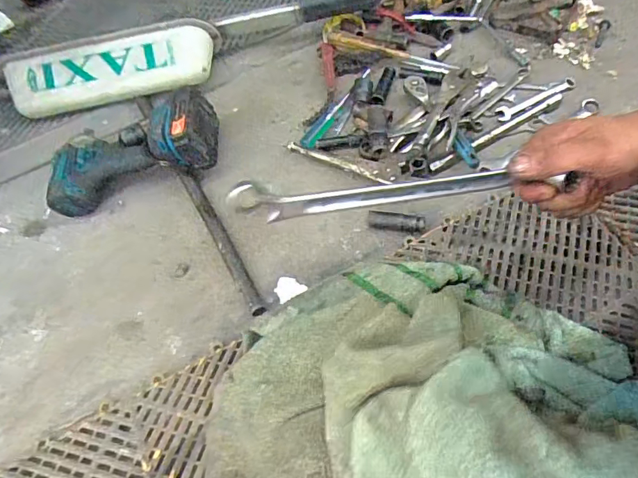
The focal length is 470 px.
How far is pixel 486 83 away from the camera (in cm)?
71.2

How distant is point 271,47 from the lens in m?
0.873

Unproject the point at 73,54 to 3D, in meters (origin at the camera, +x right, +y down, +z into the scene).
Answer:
(-0.386, -0.303, 0.835)

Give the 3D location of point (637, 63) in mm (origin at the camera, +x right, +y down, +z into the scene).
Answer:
(519, -287, 675)

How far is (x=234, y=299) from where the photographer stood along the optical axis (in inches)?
25.34

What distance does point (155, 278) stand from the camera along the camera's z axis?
0.680m

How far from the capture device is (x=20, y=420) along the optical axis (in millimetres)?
633

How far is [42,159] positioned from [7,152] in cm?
6.2

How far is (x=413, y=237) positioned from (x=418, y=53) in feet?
1.244

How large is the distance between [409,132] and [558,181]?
383 millimetres

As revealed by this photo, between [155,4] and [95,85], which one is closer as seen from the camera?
[95,85]

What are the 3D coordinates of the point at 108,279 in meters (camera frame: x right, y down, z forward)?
(-0.269, 0.052, 0.691)

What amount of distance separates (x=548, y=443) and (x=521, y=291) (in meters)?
0.264

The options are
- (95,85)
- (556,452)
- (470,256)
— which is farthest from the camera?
(95,85)

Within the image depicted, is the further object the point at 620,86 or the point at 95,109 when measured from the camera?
the point at 95,109

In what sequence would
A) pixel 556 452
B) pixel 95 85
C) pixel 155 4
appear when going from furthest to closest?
pixel 155 4 > pixel 95 85 > pixel 556 452

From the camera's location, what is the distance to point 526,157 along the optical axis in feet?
1.078

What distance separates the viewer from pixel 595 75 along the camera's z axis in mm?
678

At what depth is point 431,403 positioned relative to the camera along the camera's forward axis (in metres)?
0.356

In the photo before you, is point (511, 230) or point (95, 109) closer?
point (511, 230)

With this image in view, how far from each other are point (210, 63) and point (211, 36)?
4.8cm

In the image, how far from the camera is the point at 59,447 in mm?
585

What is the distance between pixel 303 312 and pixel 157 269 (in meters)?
0.261
